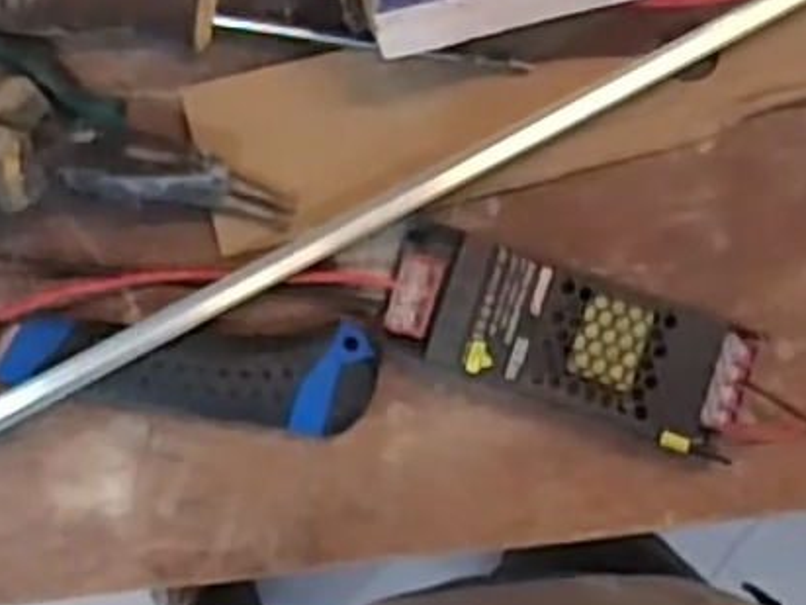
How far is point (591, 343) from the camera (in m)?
0.455
